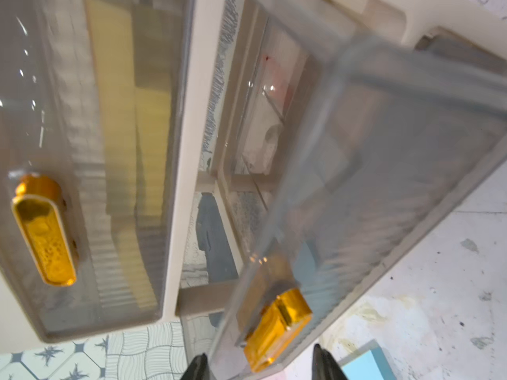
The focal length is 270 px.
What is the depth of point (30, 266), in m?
0.126
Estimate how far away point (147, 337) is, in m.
0.652
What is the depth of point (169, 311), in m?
0.187
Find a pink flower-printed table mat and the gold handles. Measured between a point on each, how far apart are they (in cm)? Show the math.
Pink flower-printed table mat: at (498, 271), depth ≈ 14.2 cm
Gold handles: at (45, 230), depth ≈ 10.7 cm
Difference in the image plane ≈ 21.6 cm
Depth difference = 14.2 - 10.7 = 3.5 cm
Distance = √(difference in the image plane² + depth difference²) = √(21.6² + 3.5²) = 21.9 cm
